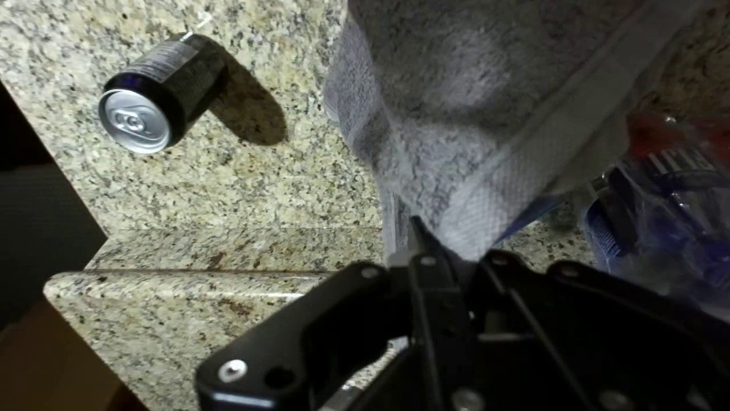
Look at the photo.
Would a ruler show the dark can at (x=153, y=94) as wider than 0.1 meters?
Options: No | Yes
No
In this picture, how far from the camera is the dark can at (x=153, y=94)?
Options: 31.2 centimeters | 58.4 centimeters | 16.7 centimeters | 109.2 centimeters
31.2 centimeters
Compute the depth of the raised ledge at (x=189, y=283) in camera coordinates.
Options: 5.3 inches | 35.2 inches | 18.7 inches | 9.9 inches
18.7 inches
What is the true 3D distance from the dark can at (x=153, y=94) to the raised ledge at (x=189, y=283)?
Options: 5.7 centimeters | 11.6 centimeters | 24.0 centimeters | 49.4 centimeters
24.0 centimeters
